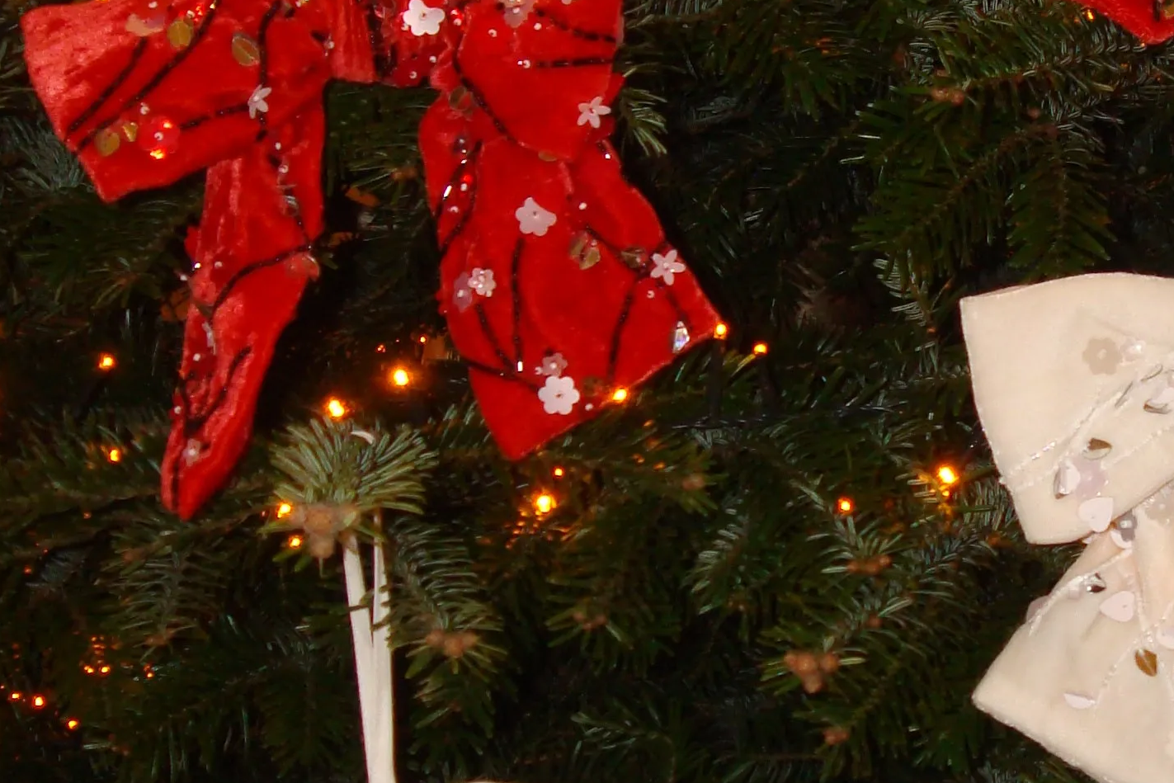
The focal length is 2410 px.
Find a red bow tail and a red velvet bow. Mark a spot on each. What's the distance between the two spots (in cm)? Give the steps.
Red bow tail: at (223, 124), depth ≈ 50.6 cm
Red velvet bow: at (482, 158), depth ≈ 52.5 cm
Gap across the image ≈ 5.2 cm
Depth gap = 52.5 - 50.6 = 1.9 cm
Distance = √(gap across the image² + depth gap²) = √(5.2² + 1.9²) = 5.5 cm
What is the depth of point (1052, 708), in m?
0.51
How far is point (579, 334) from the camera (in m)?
0.52
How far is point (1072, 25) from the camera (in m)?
0.53
